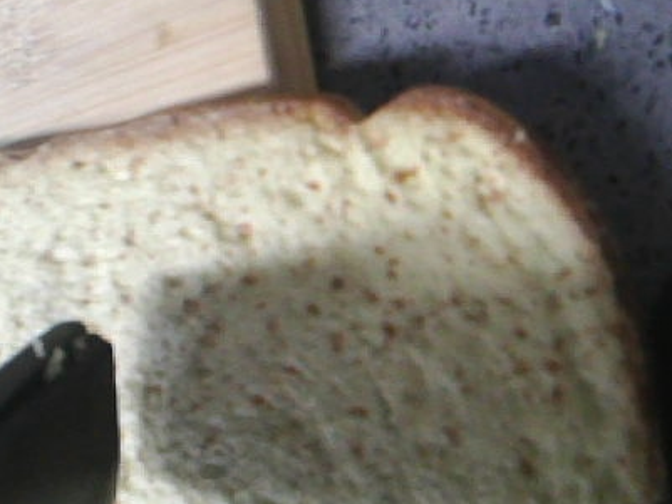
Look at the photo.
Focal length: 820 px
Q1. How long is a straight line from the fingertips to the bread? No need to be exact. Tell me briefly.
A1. Around 0.01 m, I'd say.

